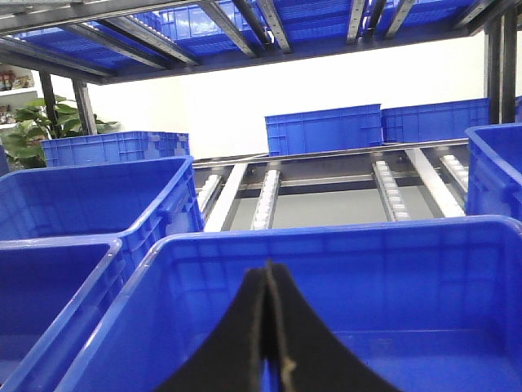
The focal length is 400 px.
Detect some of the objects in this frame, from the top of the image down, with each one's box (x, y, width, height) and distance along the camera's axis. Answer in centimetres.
metal shelving rack: [0, 0, 522, 231], 157.0 cm
blue plastic bin: [383, 99, 106, 43], 181.4 cm
blue plastic bin: [265, 105, 118, 51], 150.7 cm
blue plastic bin: [466, 123, 56, 97], 60.6 cm
blue plastic bin: [42, 131, 148, 36], 161.1 cm
blue plastic bin: [0, 156, 203, 109], 89.6 cm
blue plastic bin: [58, 216, 464, 176], 50.8 cm
blue plastic bin: [0, 238, 133, 154], 58.3 cm

